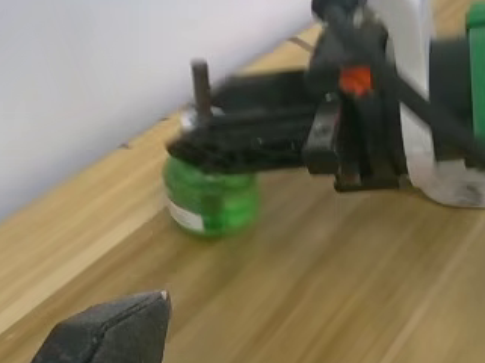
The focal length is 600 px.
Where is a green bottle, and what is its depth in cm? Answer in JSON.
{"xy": [212, 206], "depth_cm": 27.5}
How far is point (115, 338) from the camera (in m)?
0.080
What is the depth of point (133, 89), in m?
0.341
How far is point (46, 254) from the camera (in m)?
0.275
